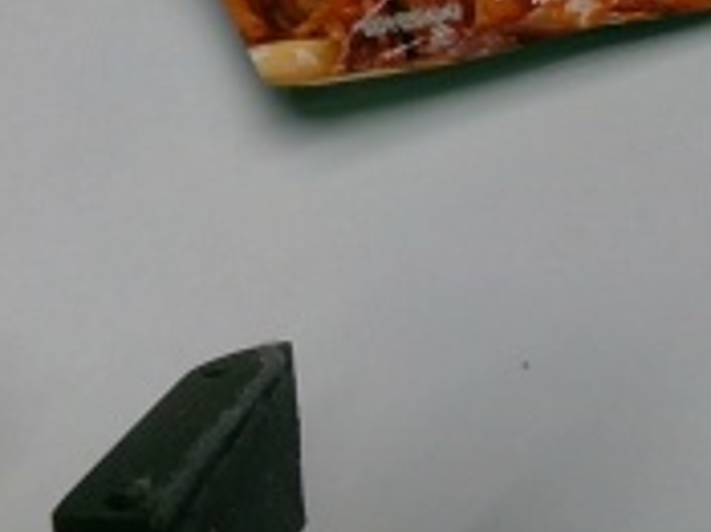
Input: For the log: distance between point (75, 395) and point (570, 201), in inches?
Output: 3.8 in.
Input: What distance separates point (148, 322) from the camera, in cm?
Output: 16.4 cm.
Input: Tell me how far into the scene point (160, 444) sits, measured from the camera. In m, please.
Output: 0.076 m.
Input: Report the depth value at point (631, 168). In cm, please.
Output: 17.8 cm.
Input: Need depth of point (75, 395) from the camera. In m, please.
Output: 0.154 m.
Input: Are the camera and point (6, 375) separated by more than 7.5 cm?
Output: Yep.
